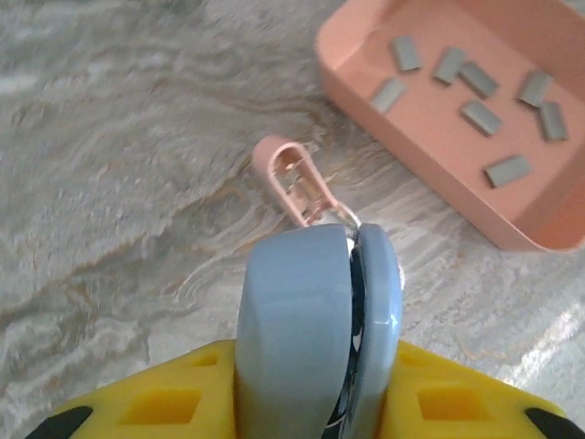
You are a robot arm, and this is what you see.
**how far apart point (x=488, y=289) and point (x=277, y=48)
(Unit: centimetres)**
20.3 centimeters

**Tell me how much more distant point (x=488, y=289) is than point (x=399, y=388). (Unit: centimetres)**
17.4 centimeters

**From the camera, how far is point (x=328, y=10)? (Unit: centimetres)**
28.9 centimeters

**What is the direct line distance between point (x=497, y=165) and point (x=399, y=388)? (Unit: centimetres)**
22.3 centimeters

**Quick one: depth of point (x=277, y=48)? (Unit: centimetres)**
28.1 centimeters

